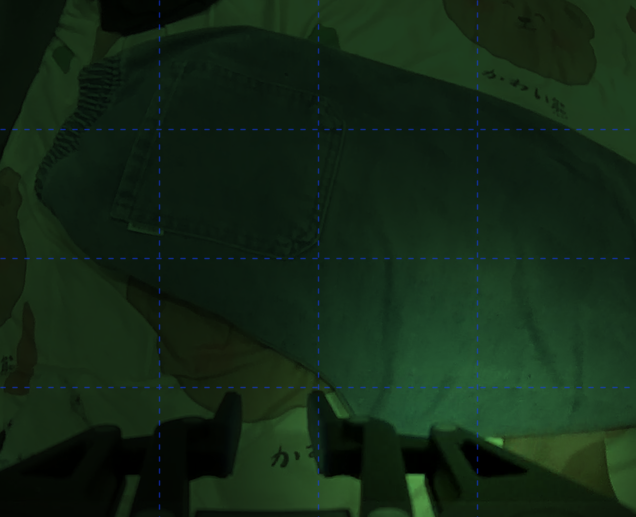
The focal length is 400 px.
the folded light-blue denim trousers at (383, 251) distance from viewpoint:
28.9 centimeters
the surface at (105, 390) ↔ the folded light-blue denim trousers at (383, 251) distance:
24.1 centimeters
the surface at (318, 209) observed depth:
29.4 centimeters
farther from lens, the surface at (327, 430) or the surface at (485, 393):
the surface at (485, 393)
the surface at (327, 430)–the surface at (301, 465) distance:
19.2 centimeters
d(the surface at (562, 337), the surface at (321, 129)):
25.2 centimeters
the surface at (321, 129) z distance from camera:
30.8 centimeters
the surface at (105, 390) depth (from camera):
27.1 centimeters
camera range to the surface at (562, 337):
27.1 centimeters
